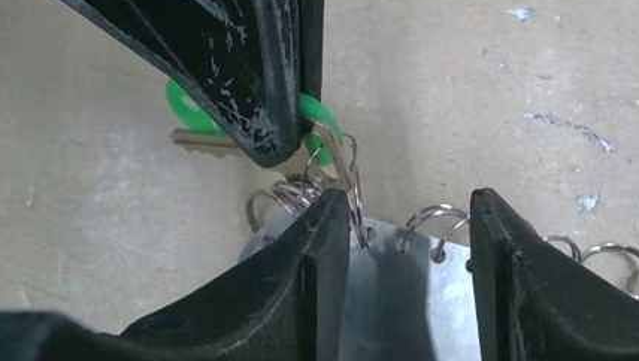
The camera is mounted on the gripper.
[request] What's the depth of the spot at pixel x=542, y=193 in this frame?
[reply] 193 millimetres
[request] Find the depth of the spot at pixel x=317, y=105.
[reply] 146 millimetres
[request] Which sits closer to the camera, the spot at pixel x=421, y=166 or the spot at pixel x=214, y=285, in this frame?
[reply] the spot at pixel x=214, y=285
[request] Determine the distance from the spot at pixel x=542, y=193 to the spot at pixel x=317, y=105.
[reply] 86 millimetres
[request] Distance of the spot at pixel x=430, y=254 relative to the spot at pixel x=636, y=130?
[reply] 84 millimetres
